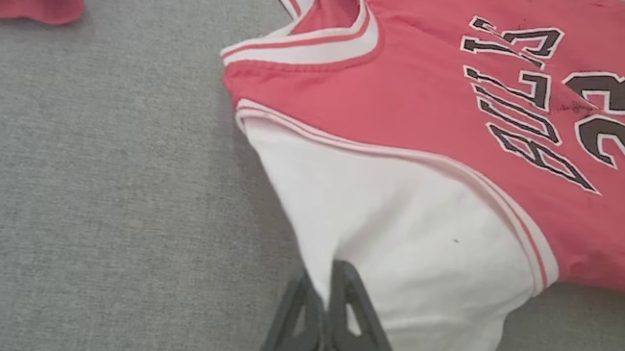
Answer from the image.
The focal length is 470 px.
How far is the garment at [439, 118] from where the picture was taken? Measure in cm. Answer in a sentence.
Looking through the camera, the garment at [439, 118] is about 25.8 centimeters away.
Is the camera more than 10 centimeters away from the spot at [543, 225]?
yes
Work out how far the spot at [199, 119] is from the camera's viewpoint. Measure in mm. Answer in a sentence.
The spot at [199, 119] lies at roughly 239 millimeters from the camera.
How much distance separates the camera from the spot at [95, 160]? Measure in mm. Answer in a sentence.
Relative to the camera, the spot at [95, 160] sits at a depth of 214 millimeters.
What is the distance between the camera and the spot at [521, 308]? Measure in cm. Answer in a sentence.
The spot at [521, 308] appears at a camera distance of 22.4 centimeters.
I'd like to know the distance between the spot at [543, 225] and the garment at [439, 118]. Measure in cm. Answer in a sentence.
The actual distance between the spot at [543, 225] and the garment at [439, 118] is close to 7.9 centimeters.
